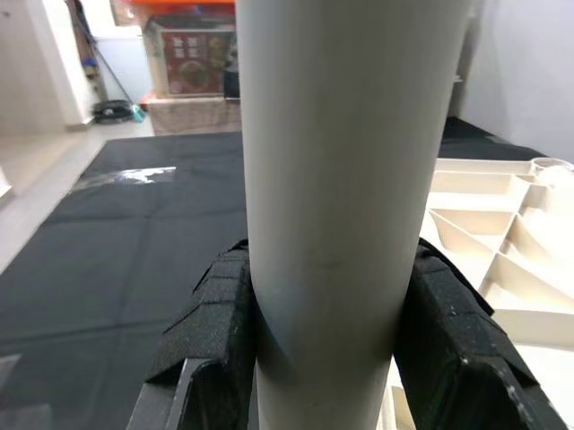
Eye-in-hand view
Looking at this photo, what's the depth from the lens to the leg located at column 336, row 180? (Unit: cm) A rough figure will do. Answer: 6 cm.
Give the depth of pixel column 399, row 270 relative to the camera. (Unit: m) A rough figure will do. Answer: 0.07 m.
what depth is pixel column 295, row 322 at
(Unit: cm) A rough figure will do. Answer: 7 cm.
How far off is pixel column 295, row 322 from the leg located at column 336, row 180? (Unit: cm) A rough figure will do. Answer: 3 cm.
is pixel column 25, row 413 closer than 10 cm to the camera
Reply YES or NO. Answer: NO.
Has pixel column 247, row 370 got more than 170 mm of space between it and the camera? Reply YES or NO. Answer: NO.
